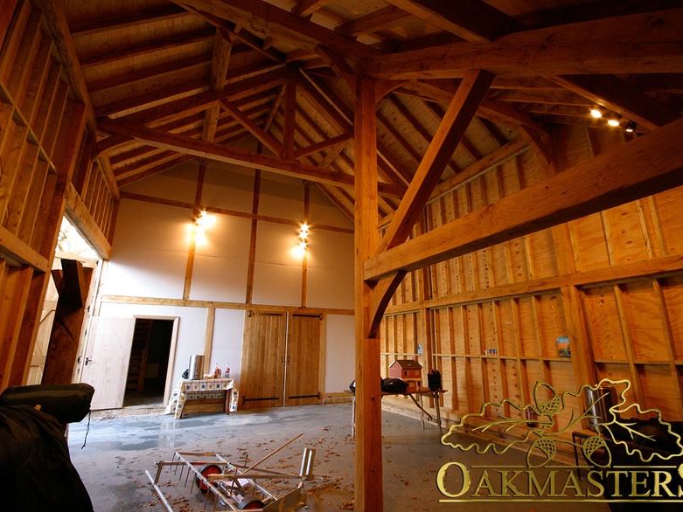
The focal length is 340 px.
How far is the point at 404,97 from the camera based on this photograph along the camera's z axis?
20.7 ft

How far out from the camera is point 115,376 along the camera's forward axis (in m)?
7.05

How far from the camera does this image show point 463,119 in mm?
2582

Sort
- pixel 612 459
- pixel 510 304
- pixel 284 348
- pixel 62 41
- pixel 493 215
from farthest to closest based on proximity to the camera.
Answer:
pixel 284 348
pixel 510 304
pixel 62 41
pixel 612 459
pixel 493 215

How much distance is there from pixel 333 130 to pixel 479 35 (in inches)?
239

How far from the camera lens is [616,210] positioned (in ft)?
13.9

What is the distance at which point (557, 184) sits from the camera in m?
1.63

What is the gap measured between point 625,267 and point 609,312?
0.61m

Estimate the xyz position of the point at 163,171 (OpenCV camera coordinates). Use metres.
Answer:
(-4.54, -2.14, 8.47)

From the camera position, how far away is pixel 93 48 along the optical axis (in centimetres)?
412

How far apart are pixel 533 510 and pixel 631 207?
11.5 ft

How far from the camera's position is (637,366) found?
3.88m

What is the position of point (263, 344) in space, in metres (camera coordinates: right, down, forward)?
(-2.01, 2.28, 8.62)

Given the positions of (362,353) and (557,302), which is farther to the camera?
(557,302)

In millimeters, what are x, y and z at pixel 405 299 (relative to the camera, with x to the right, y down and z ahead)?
(1539, 1051, 8205)

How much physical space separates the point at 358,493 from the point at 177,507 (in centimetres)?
166

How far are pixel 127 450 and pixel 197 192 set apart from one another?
19.8 feet

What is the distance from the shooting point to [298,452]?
15.2ft

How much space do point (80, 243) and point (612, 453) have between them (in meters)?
8.86

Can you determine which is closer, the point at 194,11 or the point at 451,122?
the point at 451,122

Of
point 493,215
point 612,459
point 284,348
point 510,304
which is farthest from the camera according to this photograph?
point 284,348

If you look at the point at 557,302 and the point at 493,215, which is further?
the point at 557,302

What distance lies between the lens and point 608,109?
12.4 feet
